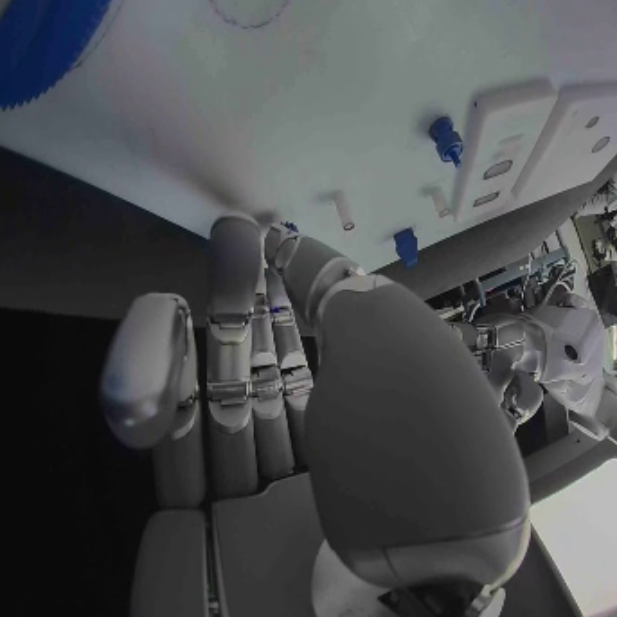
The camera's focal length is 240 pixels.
- Does point (178, 128) appear closer to the camera than point (432, 135) in this picture? Reply YES or NO.
- YES
- Where along the depth axis is point (214, 184), counting from the camera in inches?
- About 4.1 inches
- At what distance from the camera does point (340, 146) appear in inches?
- About 4.1 inches
- Quick one: depth of point (279, 83) in inches?
- About 2.8 inches
